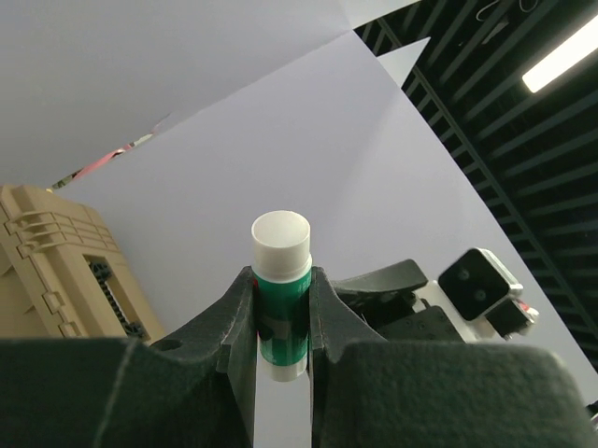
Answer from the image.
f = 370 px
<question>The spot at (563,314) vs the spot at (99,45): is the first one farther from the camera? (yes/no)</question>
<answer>Yes.</answer>
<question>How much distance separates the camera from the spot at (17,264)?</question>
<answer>The spot at (17,264) appears at a camera distance of 510 millimeters.</answer>
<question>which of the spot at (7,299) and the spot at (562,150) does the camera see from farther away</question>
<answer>Of the spot at (7,299) and the spot at (562,150), the more remote from the camera is the spot at (562,150).</answer>
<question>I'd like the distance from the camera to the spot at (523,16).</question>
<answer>The distance from the camera to the spot at (523,16) is 1767 millimeters.</answer>
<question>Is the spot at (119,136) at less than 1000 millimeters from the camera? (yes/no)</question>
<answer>Yes.</answer>
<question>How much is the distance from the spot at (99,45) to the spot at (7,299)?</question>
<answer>A straight line from the spot at (99,45) to the spot at (7,299) would be 399 millimeters long.</answer>
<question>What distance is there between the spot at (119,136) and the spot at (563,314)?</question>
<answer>Measured point to point, the spot at (119,136) and the spot at (563,314) are 3046 millimeters apart.</answer>
